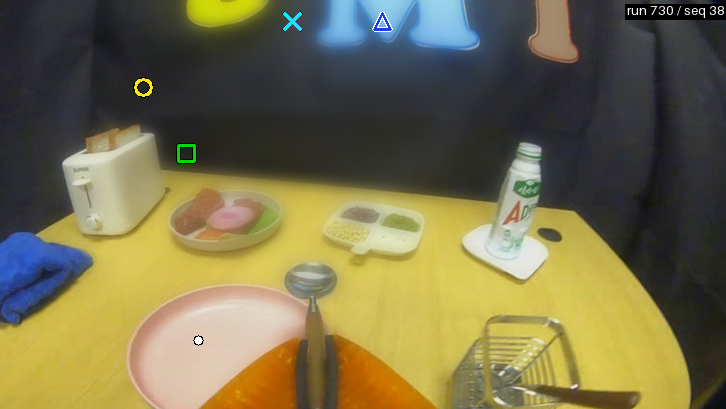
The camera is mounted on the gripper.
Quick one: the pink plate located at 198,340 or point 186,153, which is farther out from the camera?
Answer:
point 186,153
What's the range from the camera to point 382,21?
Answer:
approximately 61.5 cm
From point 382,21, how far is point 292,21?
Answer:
approximately 21.1 cm
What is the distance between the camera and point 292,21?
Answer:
approximately 63.5 cm
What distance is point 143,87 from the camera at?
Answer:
approximately 74.6 cm
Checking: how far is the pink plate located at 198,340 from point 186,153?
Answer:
approximately 72.7 cm
